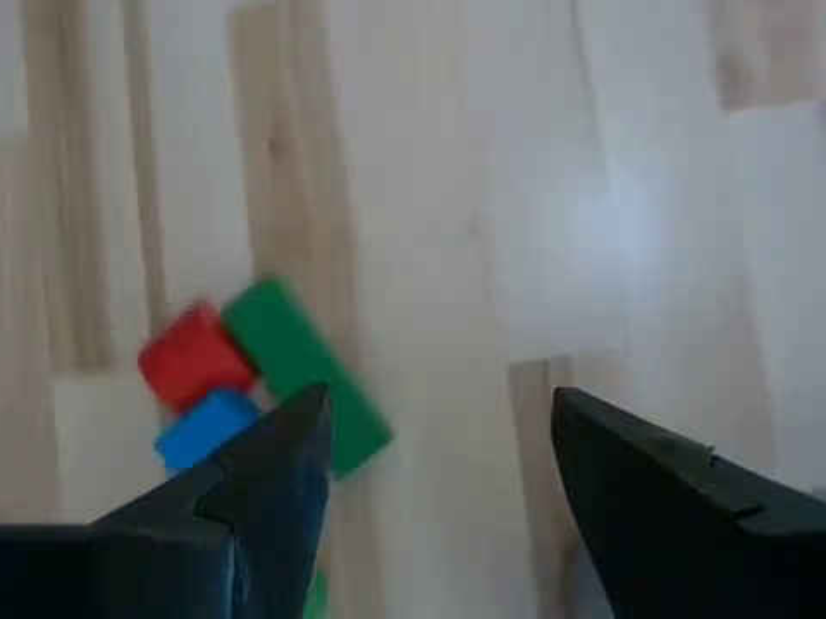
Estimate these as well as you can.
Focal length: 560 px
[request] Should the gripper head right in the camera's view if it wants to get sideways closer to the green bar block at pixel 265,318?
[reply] No.
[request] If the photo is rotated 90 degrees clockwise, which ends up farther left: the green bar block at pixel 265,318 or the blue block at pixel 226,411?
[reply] The blue block.
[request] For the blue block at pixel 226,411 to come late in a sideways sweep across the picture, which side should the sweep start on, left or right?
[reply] Right.
